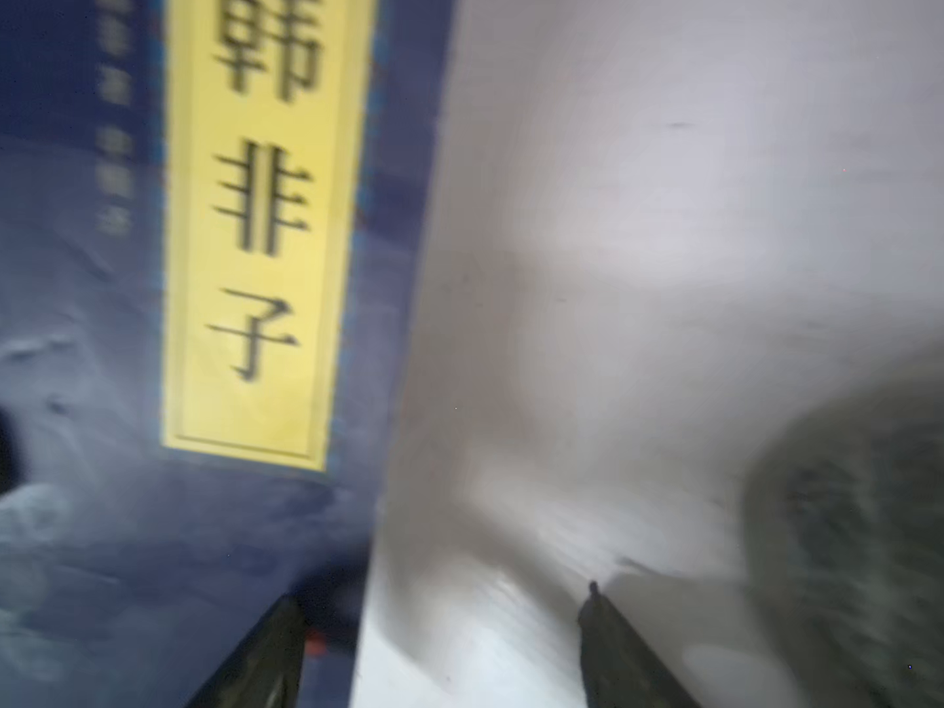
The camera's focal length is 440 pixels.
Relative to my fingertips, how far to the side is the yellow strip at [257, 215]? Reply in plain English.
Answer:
The lateral move that lines the hand up with the yellow strip at [257, 215] is 2.7 centimetres left.
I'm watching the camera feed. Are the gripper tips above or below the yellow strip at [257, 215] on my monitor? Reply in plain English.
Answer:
The gripper tips appear below the yellow strip at [257, 215] in the photo.
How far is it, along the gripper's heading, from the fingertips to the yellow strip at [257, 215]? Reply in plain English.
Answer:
The along-axis distance from the fingertips to the yellow strip at [257, 215] works out to 0.9 centimetres.
